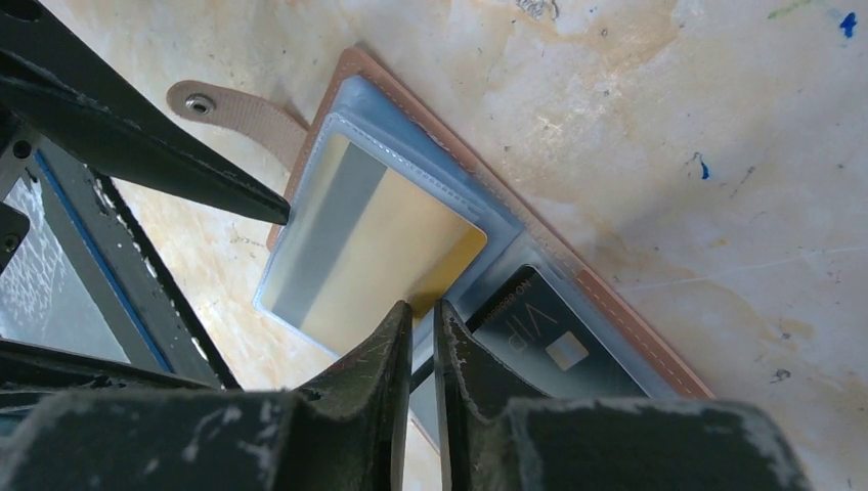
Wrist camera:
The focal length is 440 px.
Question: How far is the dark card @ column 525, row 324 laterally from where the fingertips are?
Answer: Right by 31 millimeters.

